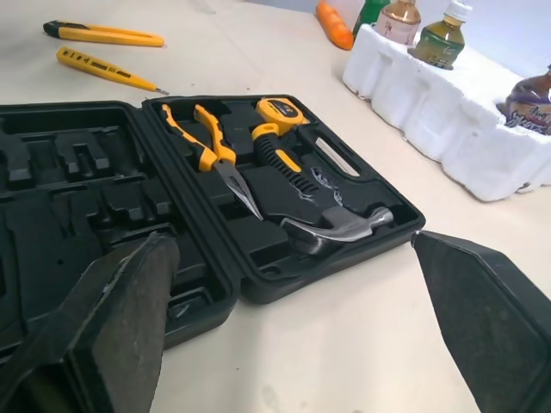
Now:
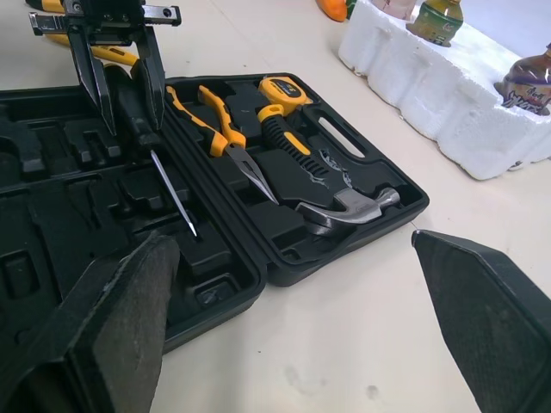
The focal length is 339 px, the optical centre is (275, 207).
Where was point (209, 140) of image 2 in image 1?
[198, 155]
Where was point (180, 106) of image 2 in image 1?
[173, 122]
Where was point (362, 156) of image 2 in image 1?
[357, 175]
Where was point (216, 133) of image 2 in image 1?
[206, 149]
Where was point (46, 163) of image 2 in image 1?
[34, 173]
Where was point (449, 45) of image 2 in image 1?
[452, 68]
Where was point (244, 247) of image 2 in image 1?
[219, 260]
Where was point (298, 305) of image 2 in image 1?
[276, 325]
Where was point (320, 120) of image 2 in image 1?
[317, 140]
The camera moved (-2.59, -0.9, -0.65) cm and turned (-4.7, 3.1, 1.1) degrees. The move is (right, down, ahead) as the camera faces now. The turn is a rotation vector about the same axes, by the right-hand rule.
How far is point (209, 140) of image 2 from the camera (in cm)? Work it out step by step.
Match in image 1: (198, 155)
Lens distortion: small
Without the rotation = (198, 155) rotated by (4.7, -3.1, -1.1) degrees = (176, 127)
Parallax in x = 176 - 209 = -33 px
Pixels from centre = 176 - 275 = -99 px
Depth = (focal length * move right - pixels from centre * move ahead) / parallax = (339 * (-2.59) - (-99) * (-0.65)) / (-33) = (-878.01 - 64.35) / (-33) = -942.36 / (-33) = 28.6 cm
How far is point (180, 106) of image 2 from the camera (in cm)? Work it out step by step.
Match in image 1: (173, 122)
Lens distortion: small
Without the rotation = (173, 122) rotated by (4.7, -3.1, -1.1) degrees = (148, 92)
Parallax in x = 148 - 180 = -32 px
Pixels from centre = 148 - 275 = -127 px
Depth = (focal length * move right - pixels from centre * move ahead) / parallax = (339 * (-2.59) - (-127) * (-0.65)) / (-32) = (-878.01 - 82.55) / (-32) = -960.56 / (-32) = 30.0 cm
